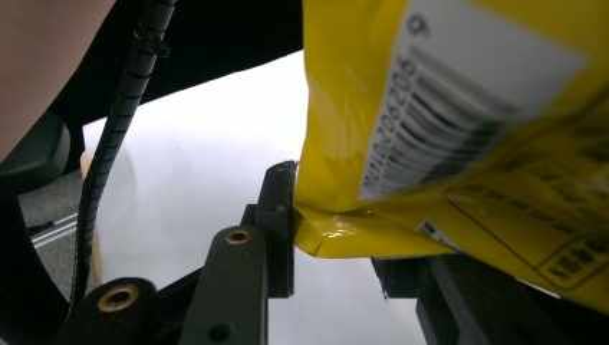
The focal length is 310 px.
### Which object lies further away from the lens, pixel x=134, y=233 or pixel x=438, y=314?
pixel x=134, y=233

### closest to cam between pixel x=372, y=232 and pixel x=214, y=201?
Going with pixel x=372, y=232.

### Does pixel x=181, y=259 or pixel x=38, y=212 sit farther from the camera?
Farther: pixel x=38, y=212

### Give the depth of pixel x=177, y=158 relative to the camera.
It's roughly 0.291 m from the lens.

